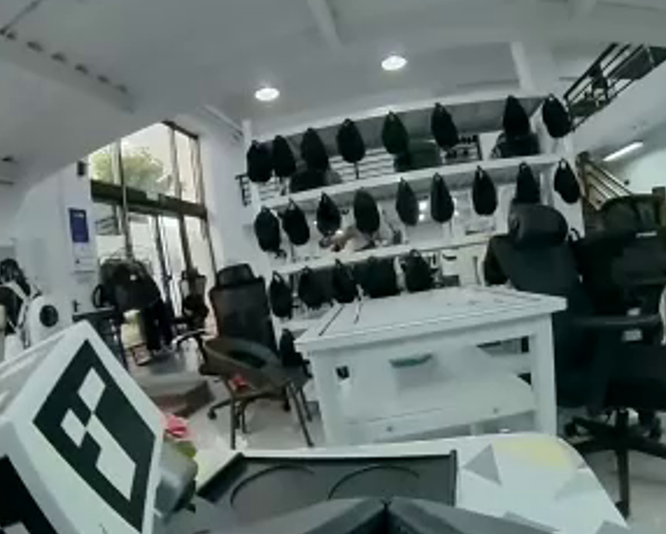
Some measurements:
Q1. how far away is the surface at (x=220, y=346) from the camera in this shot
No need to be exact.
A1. It's roughly 2.3 m from the lens.

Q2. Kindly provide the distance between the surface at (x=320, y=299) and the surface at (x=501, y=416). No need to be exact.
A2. It's about 1.6 m.

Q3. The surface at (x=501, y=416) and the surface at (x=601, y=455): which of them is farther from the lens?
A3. The surface at (x=601, y=455) is further.

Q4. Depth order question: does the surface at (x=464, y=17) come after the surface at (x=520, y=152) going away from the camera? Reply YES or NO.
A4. YES

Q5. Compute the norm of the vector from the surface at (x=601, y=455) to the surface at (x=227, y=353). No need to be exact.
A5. approx 2.2 m

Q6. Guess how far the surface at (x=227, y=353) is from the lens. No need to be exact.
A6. Around 2.3 m.

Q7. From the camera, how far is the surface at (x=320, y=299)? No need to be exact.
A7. 2.2 m from the camera.

